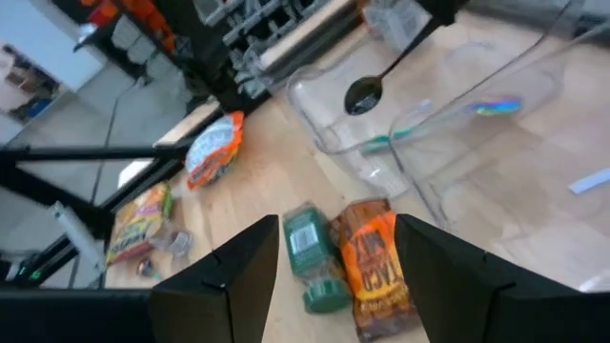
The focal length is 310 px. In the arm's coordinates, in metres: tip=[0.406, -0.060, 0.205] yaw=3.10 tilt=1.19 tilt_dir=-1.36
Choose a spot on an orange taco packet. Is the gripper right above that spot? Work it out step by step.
Orange taco packet: pixel (370, 262)
Spot straight below the gripper: below the image
Offset right in the image ≈ -0.049 m
Offset up in the image ≈ 0.074 m
Image right, in the arm's axes = (cos(yaw), sin(yaw)) = (cos(3.10), sin(3.10)) = (-0.999, 0.042)
Image up, in the arm's axes = (-sin(yaw), cos(yaw)) = (-0.042, -0.999)
Move = offset right × image right + offset up × image up = -0.049 × (-0.999, 0.042) + 0.074 × (-0.042, -0.999) = (0.046, -0.076) m
Target = tip + move = (0.406, -0.060) + (0.046, -0.076) = (0.452, -0.136) m
Distance to move = √(0.046² + (-0.076)²) = 0.089 m
Lined up (within 0.02 m)? 0.089 ≥ 0.02, so no
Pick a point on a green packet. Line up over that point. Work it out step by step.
Green packet: pixel (310, 250)
Spot straight below the gripper: below the image
Offset right in the image ≈ -0.100 m
Offset up in the image ≈ 0.091 m
Image right, in the arm's axes = (cos(yaw), sin(yaw)) = (cos(3.10), sin(3.10)) = (-0.999, 0.042)
Image up, in the arm's axes = (-sin(yaw), cos(yaw)) = (-0.042, -0.999)
Move = offset right × image right + offset up × image up = -0.100 × (-0.999, 0.042) + 0.091 × (-0.042, -0.999) = (0.096, -0.095) m
Target = tip + move = (0.406, -0.060) + (0.096, -0.095) = (0.502, -0.155) m
Distance to move = √(0.096² + (-0.095)²) = 0.135 m
Already lined up (within 0.02 m)? 0.135 ≥ 0.02, so no
